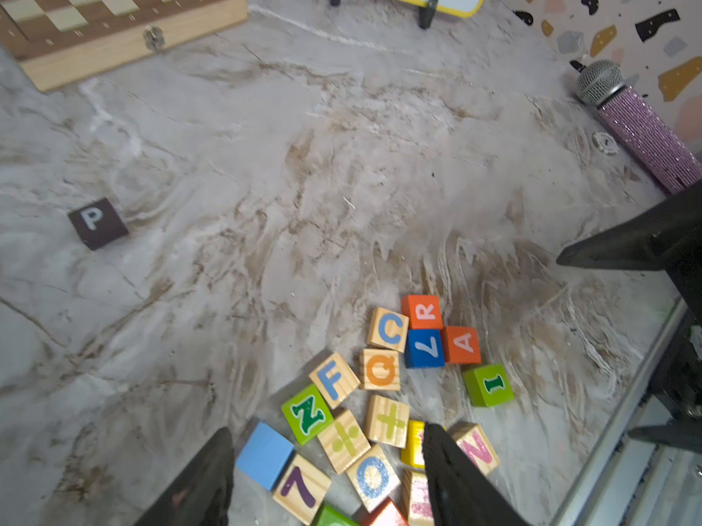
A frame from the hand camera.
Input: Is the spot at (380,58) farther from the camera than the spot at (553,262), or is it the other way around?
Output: The spot at (380,58).
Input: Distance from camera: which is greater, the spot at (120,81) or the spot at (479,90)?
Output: The spot at (479,90).
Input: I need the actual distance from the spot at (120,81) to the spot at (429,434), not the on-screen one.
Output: About 0.397 m.
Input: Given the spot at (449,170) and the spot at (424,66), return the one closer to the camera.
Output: The spot at (449,170).
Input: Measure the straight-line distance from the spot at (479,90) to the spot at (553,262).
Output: About 0.249 m.
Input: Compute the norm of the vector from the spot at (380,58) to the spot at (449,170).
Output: About 0.179 m.
